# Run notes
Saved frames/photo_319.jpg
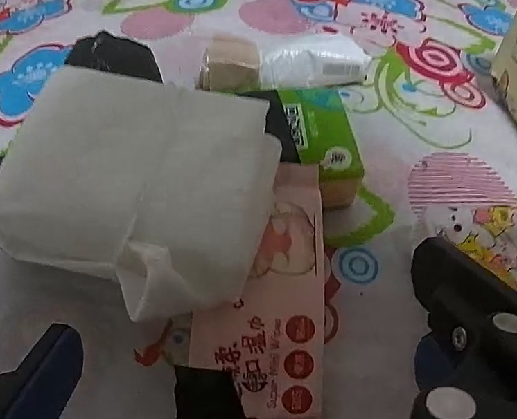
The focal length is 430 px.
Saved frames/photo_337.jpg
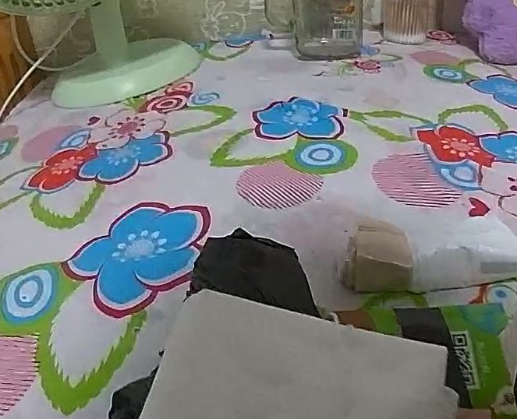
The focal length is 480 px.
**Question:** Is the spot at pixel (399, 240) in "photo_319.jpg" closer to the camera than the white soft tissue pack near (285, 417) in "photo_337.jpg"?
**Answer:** nope

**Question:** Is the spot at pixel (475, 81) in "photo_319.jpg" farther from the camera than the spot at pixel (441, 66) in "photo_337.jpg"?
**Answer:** nope

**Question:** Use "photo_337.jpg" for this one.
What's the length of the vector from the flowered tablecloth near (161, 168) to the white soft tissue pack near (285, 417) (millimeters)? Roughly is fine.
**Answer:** 246 millimetres

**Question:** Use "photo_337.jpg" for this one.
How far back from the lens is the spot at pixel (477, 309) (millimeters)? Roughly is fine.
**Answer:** 167 millimetres

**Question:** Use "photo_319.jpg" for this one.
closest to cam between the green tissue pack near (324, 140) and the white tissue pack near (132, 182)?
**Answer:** the white tissue pack

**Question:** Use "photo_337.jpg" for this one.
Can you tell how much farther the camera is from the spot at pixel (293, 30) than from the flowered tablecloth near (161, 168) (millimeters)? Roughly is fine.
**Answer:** 158 millimetres

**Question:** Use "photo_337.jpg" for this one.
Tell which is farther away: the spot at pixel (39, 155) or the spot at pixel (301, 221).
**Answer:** the spot at pixel (39, 155)

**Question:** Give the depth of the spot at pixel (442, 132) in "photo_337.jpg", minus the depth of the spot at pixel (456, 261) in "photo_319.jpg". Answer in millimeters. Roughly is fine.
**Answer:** 252 millimetres

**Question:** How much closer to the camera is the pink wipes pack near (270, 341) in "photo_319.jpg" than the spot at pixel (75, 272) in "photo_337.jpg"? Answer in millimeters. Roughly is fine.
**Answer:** 130 millimetres

